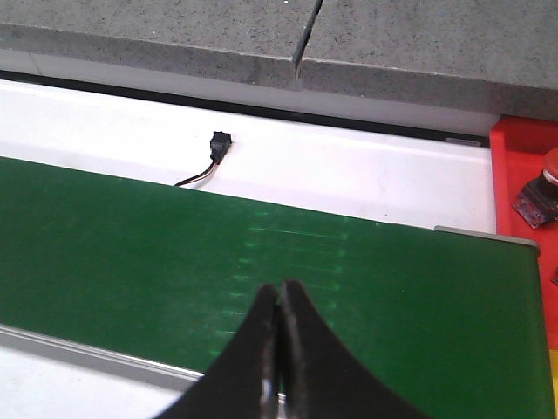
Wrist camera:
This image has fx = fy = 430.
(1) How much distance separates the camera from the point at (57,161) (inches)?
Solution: Around 19.8 in
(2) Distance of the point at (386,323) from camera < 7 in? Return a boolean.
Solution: False
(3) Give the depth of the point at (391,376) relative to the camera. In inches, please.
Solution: Around 11.0 in
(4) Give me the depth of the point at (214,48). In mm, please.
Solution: Around 464 mm
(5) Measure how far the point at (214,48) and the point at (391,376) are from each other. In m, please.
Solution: Around 0.361 m
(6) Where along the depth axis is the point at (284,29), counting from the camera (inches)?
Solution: Around 18.8 in
